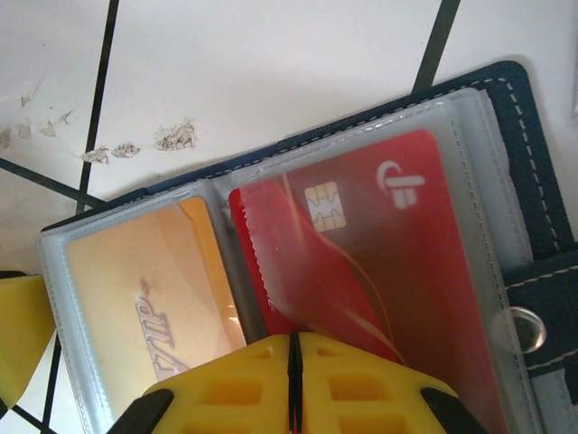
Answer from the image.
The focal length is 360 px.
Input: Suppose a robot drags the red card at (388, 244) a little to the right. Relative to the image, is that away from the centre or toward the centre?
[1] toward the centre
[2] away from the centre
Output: [2]
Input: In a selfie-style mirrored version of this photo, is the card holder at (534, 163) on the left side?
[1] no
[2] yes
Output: [2]
